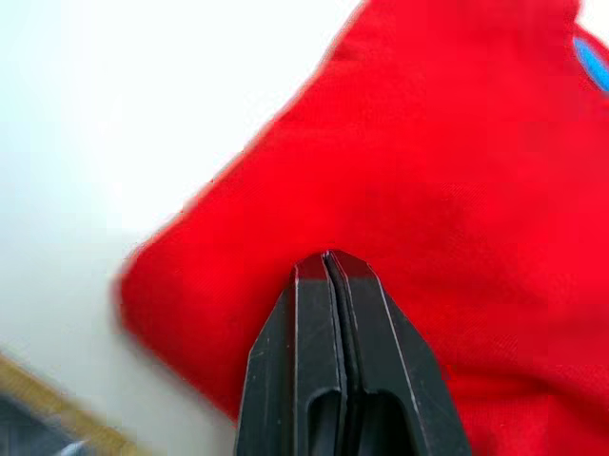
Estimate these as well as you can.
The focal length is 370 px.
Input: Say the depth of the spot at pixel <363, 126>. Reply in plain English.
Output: Along the camera's viewing axis, the spot at pixel <363, 126> is 4.7 inches out.
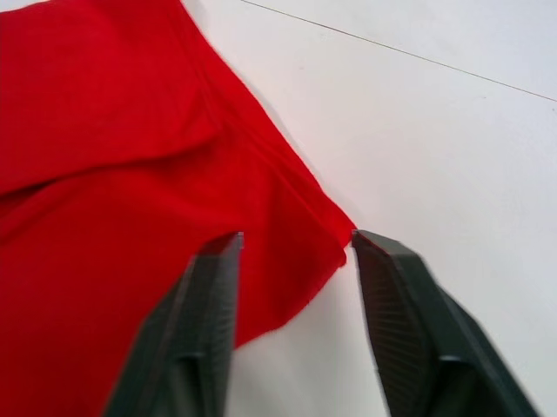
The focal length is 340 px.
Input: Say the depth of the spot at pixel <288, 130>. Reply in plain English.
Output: Along the camera's viewing axis, the spot at pixel <288, 130> is 5.8 inches out.
